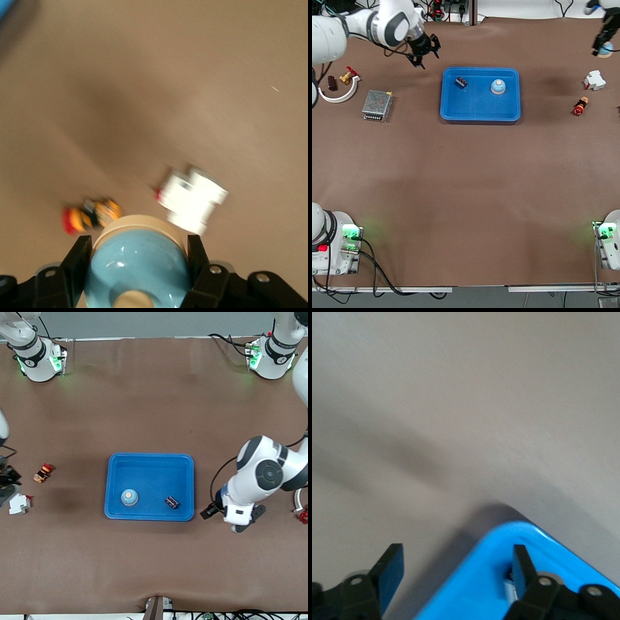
Q1. From the jaws, how far left or right is the blue tray at x=548, y=561? (Unit: cm)
A1. Right 9.7 centimetres

Q2. Along the line the hand is pointing, how far ahead of the fingertips does the blue tray at x=548, y=561 lie? (Unit: cm)
A2. 11.5 centimetres

